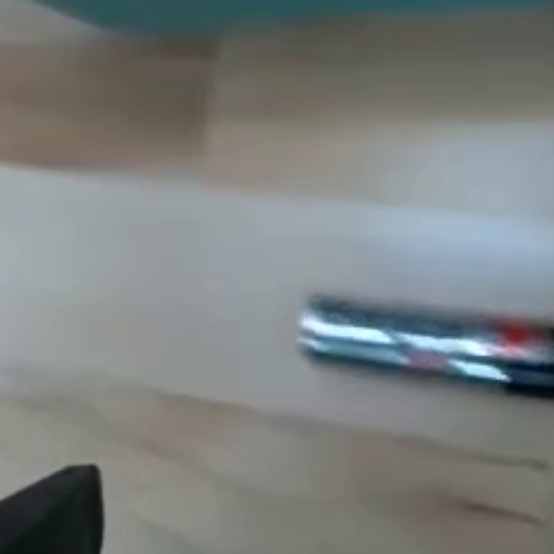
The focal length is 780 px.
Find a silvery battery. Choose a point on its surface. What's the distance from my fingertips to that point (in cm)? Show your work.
Where the fingertips would meet: pixel (360, 502), depth ≈ 10.9 cm
Silvery battery: pixel (440, 347), depth ≈ 14.7 cm
Ahead = object depth - fingertip depth = 14.7 - 10.9 = 3.8 cm
Right of the fingertips ≈ 1.9 cm
Down from the fingertips ≈ -2.3 cm
Total distance = √(ahead² + right² + down²) = √(3.8² + 1.9² + (-2.3)²) = 4.8 cm
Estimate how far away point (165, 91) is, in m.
0.163
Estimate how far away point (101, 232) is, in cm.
16.9
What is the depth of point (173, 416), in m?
0.166
